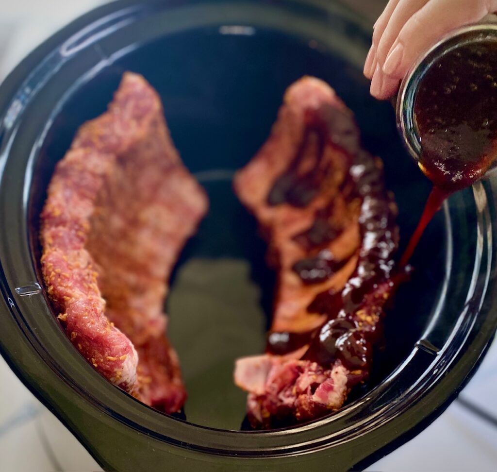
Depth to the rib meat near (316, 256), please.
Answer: 19.0 inches.
